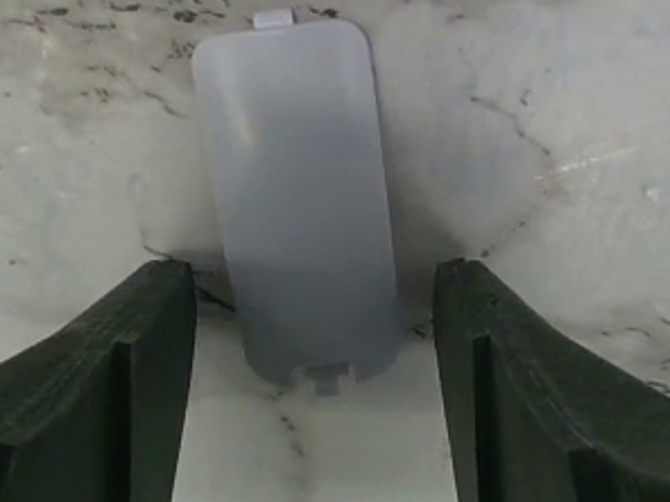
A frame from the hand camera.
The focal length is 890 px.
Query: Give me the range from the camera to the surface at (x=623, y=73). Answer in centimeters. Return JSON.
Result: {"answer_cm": 13.6}
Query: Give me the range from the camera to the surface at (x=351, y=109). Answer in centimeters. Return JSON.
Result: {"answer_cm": 13.7}
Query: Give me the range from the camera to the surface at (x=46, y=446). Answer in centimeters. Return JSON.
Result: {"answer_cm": 7.9}
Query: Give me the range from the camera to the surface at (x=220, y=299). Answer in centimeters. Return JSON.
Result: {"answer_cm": 15.7}
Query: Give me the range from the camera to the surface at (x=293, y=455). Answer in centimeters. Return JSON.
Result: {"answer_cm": 17.2}
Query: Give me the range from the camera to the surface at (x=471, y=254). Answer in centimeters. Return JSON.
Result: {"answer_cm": 15.1}
